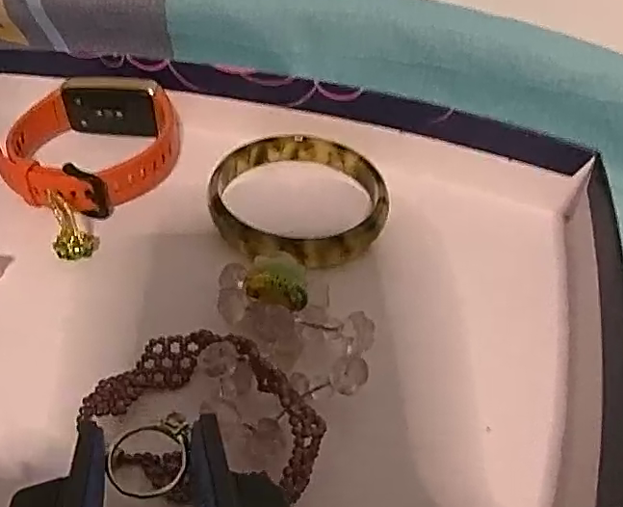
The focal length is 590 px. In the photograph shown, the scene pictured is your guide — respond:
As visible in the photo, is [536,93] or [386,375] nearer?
[386,375]

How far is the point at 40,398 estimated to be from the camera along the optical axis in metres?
0.14

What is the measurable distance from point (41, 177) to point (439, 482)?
15.7 cm

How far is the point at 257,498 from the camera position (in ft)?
0.31

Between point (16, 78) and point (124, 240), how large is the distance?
12.0cm

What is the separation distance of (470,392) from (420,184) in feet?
0.28

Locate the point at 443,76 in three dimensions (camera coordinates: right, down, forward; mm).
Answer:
(63, -79, 258)

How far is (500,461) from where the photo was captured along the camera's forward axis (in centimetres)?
14.4

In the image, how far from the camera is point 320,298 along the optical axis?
172 mm

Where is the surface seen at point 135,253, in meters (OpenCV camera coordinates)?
(-0.057, 0.000, 0.185)

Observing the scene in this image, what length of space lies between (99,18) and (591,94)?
247 mm

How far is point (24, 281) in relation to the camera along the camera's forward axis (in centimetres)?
17.3

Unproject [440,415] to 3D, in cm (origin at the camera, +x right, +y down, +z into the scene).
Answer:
(3.6, 4.2, 15.3)

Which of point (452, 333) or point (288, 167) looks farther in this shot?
point (288, 167)

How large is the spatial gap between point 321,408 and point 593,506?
7.6 cm

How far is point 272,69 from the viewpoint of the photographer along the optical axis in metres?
0.28

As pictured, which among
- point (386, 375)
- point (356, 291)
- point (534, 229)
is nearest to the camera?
point (386, 375)

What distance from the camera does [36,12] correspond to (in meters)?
0.29

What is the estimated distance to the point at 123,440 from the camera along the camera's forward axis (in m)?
0.14

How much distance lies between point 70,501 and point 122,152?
6.56 inches

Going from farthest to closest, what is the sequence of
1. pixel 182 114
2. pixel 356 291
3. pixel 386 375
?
1. pixel 182 114
2. pixel 356 291
3. pixel 386 375

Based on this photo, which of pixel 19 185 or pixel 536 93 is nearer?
pixel 19 185

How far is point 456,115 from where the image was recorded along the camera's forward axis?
205 mm
